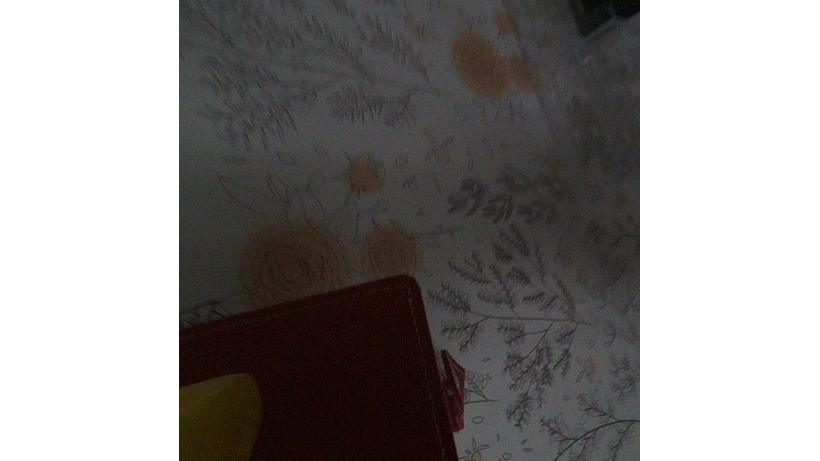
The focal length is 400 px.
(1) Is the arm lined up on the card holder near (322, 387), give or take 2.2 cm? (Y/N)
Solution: N
